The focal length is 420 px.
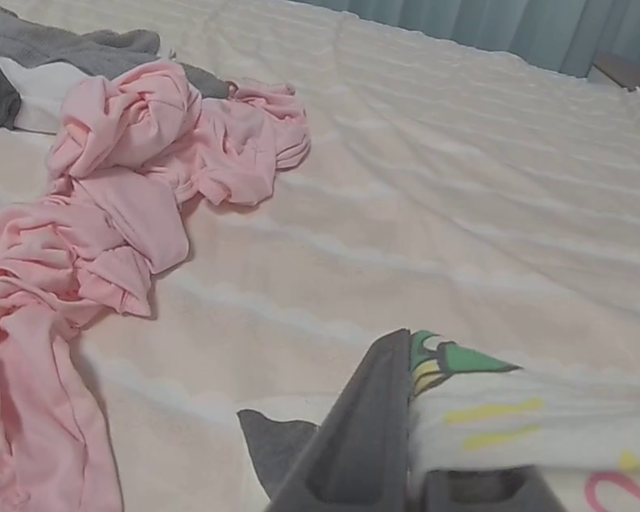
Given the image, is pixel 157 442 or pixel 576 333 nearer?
pixel 157 442

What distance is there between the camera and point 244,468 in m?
0.212

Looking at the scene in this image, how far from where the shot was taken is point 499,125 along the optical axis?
56.9cm

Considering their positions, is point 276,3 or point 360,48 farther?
point 276,3

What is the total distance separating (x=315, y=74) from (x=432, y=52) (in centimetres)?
37.2

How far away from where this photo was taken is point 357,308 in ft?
0.974

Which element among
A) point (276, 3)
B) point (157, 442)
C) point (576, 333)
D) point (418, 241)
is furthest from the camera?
point (276, 3)

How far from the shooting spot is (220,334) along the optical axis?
26.9 cm

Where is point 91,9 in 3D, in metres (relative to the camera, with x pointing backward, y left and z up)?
(-0.657, 0.450, 0.417)

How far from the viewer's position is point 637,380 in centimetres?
25.8

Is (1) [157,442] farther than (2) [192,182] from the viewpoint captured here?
No

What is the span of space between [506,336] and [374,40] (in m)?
0.713

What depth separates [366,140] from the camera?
0.464 meters

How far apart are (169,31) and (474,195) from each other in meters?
0.560

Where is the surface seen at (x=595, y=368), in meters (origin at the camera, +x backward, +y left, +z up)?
(-0.268, -0.190, -0.093)

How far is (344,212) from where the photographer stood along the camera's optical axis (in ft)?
1.213

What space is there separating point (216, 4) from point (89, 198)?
28.31 inches

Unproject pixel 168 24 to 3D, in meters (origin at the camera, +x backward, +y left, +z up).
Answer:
(-0.647, 0.282, 0.379)

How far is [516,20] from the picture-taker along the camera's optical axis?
1.067m

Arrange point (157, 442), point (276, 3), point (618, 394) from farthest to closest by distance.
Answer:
point (276, 3)
point (618, 394)
point (157, 442)

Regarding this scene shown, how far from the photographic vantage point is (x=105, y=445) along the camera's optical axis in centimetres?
20.7

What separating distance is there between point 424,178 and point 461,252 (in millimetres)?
113

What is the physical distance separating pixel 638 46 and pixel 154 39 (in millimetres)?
1559
